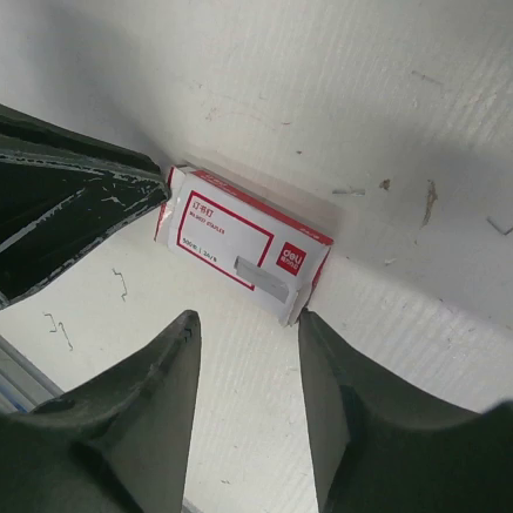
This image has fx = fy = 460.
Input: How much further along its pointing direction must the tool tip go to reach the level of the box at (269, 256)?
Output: Roughly 3.5 centimeters.
